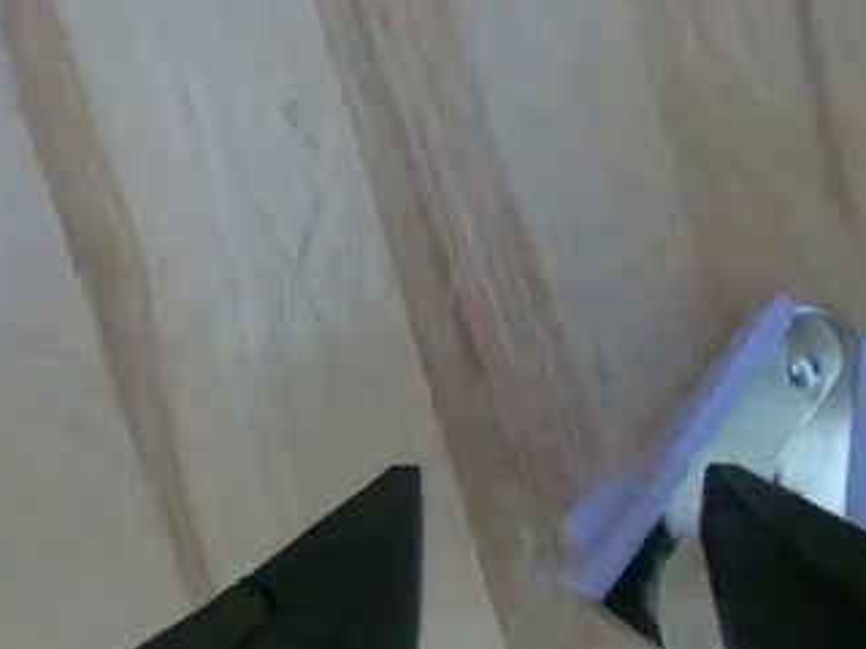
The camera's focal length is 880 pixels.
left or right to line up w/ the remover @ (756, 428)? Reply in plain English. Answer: The answer is right.
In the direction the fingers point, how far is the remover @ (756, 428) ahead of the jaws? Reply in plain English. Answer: About 14 millimetres along the axis.
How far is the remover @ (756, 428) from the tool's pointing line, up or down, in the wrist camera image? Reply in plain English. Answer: Nudge it 2 millimetres up.
